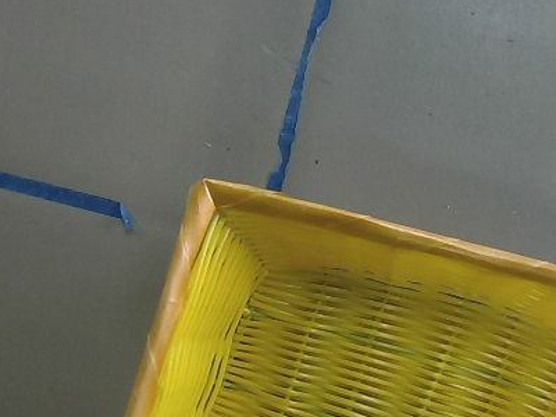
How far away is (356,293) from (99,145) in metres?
0.184

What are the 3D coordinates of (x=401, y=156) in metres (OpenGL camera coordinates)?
(0.074, 0.031, -0.383)

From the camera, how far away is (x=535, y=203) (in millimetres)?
369

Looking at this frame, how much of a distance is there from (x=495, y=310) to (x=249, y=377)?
0.479 ft

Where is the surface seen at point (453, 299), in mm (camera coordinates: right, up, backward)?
(100, -52, -360)

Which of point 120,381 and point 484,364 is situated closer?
point 484,364

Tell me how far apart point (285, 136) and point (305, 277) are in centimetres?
8.7

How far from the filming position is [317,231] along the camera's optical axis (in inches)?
12.84

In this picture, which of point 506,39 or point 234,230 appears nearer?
point 234,230

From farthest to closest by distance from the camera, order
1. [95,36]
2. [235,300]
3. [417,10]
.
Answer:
[95,36]
[417,10]
[235,300]

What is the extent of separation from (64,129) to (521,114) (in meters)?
0.282

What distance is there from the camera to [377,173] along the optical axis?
38.4 cm

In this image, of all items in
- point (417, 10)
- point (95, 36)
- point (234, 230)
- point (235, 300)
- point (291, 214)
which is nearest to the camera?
point (291, 214)

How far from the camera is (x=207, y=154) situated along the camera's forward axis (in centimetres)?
39.9

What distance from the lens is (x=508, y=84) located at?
377 mm

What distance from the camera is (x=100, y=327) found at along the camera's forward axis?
400 mm

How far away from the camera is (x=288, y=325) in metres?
0.373

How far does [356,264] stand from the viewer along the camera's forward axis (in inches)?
14.03

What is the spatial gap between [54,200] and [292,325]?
0.552 ft

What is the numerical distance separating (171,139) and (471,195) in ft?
0.611

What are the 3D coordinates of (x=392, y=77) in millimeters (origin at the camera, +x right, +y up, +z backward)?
(70, 80, -387)

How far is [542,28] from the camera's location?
0.376 metres

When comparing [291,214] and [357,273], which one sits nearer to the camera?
[291,214]
